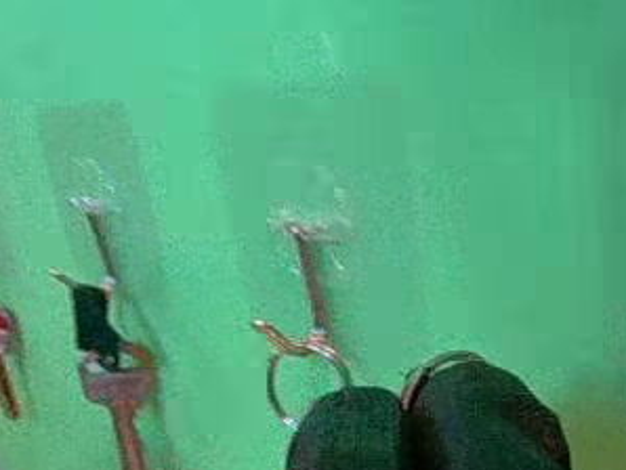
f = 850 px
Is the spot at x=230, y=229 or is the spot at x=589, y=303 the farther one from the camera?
The spot at x=230, y=229
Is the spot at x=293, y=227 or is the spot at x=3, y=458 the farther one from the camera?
The spot at x=3, y=458
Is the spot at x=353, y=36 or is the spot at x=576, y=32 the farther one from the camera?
The spot at x=353, y=36
